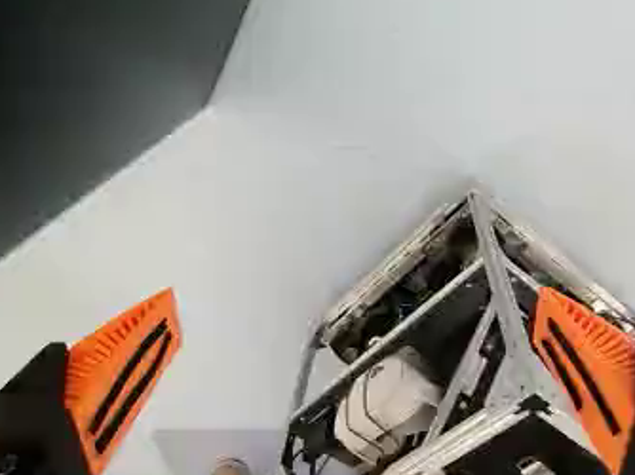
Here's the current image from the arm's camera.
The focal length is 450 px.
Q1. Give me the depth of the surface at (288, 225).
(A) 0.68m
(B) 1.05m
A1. (B)

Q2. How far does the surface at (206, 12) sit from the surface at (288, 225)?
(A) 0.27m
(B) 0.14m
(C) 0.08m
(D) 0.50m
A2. (D)

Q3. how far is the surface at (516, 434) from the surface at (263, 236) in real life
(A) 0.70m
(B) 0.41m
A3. (A)

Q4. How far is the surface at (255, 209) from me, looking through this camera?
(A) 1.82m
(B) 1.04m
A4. (B)

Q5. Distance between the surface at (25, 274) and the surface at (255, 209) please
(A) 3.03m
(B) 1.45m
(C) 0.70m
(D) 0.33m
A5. (C)

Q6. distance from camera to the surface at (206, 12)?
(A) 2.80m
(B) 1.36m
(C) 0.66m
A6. (C)

